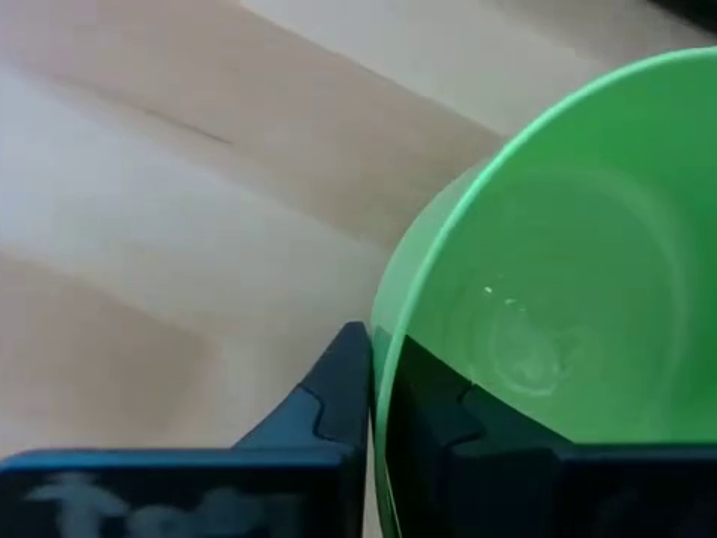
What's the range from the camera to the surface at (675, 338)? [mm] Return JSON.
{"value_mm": 146}
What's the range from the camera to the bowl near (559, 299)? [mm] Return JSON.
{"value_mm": 143}
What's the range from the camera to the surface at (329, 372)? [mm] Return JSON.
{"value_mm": 79}
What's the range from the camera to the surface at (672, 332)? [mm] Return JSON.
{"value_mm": 146}
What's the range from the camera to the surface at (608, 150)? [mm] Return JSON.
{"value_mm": 124}
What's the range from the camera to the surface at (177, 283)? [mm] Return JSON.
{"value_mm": 133}
